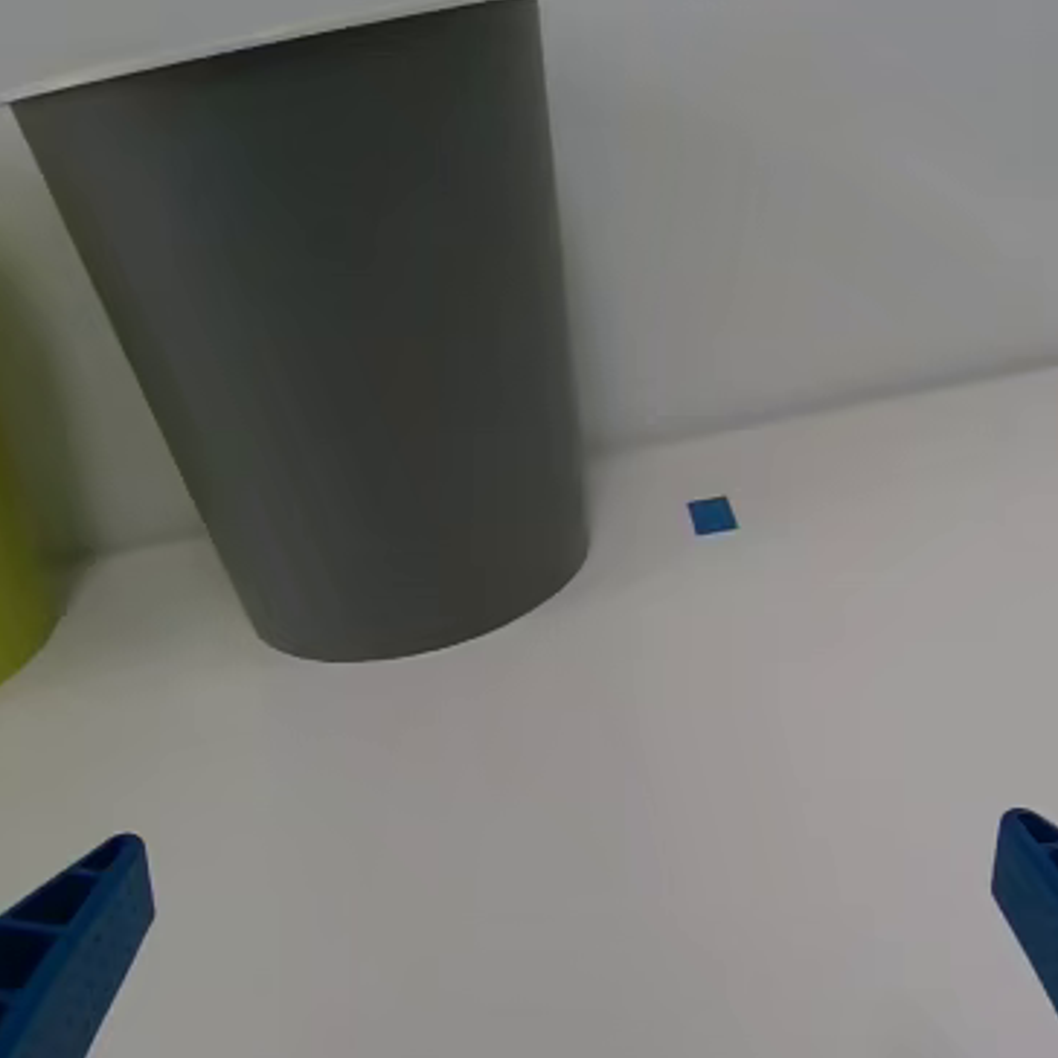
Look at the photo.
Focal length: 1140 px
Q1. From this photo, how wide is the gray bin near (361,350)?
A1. Maybe 167 mm.

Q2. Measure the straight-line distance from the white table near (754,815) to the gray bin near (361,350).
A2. Somewhere around 201 mm.

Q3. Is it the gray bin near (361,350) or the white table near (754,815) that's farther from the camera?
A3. The gray bin, it's more distant.

